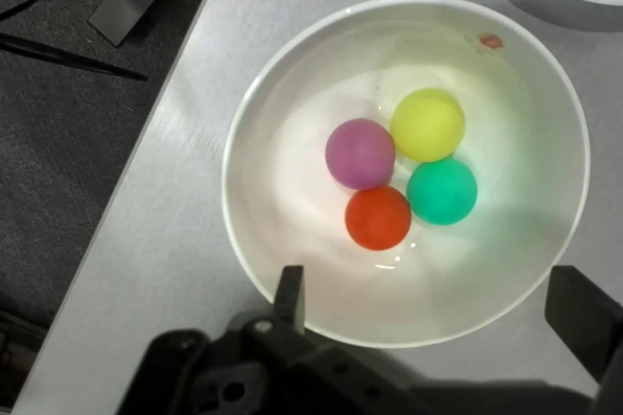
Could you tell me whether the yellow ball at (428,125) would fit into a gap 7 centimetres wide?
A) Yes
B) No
A)
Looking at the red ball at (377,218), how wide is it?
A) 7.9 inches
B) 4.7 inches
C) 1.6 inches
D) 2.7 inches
C)
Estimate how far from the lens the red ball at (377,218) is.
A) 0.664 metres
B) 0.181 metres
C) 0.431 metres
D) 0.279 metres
D)
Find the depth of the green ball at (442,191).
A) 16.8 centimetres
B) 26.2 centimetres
B)
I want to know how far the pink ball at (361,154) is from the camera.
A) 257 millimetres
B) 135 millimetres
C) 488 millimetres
A)
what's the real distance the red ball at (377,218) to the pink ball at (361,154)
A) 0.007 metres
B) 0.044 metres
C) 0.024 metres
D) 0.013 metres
B)
